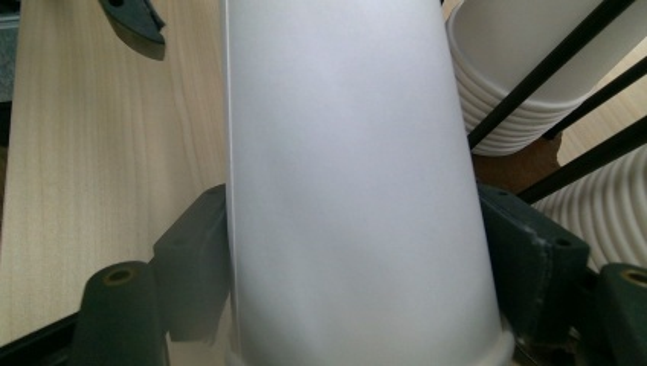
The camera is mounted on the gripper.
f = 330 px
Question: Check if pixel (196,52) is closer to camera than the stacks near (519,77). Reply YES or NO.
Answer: NO

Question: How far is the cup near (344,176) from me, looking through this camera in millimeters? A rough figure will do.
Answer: 53 millimetres

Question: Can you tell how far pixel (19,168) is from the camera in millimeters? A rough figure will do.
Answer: 160 millimetres

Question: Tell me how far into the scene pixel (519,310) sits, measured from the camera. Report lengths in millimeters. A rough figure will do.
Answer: 63 millimetres

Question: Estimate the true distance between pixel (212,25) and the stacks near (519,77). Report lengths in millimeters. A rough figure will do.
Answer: 181 millimetres

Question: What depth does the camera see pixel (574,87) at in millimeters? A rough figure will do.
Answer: 135 millimetres

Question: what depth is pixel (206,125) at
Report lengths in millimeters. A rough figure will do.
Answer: 181 millimetres

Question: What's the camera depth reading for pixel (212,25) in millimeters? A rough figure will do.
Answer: 214 millimetres

